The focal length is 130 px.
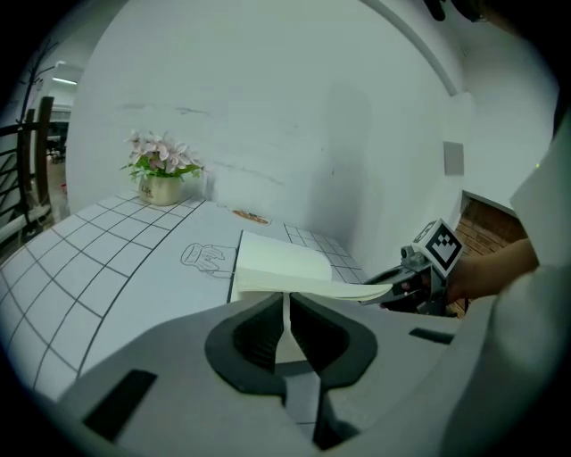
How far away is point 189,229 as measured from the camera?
10.37 inches

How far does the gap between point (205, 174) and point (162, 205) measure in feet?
0.626

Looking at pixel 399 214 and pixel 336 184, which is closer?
pixel 336 184

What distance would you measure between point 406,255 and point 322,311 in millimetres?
233

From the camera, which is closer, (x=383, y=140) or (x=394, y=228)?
(x=383, y=140)

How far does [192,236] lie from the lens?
0.248 metres

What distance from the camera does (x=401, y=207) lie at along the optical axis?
618 mm

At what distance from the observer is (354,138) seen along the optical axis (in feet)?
1.467

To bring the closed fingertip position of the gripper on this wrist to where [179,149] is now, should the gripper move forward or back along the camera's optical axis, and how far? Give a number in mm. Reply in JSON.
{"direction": "forward", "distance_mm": 139}

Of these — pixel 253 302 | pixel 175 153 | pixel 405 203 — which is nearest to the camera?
pixel 253 302

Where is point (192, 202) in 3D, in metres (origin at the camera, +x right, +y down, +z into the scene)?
(-0.308, -0.082, 0.384)

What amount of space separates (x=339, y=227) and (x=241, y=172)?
1.537 ft

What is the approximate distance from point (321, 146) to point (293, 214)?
28.2 centimetres

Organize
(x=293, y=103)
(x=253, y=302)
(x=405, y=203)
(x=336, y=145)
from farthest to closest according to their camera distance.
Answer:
(x=405, y=203), (x=336, y=145), (x=293, y=103), (x=253, y=302)

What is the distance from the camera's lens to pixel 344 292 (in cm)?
13.7

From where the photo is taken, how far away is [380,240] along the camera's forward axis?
680 mm

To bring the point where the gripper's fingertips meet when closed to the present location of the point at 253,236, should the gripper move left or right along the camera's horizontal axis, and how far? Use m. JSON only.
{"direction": "left", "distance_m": 0.093}

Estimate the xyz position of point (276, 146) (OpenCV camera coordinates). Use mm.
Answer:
(-37, -280, 427)

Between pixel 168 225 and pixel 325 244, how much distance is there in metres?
0.491

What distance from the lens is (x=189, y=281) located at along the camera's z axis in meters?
0.164

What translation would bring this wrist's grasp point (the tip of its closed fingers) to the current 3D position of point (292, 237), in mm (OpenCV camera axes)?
(9, -18, 332)

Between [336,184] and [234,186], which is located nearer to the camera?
[234,186]

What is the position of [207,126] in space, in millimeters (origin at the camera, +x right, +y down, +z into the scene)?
(-270, -344, 356)

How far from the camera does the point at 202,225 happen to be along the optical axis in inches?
11.78

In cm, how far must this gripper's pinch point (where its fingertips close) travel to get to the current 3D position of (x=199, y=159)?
42.5

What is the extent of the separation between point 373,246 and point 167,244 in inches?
34.11

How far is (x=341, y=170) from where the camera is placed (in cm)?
49.5
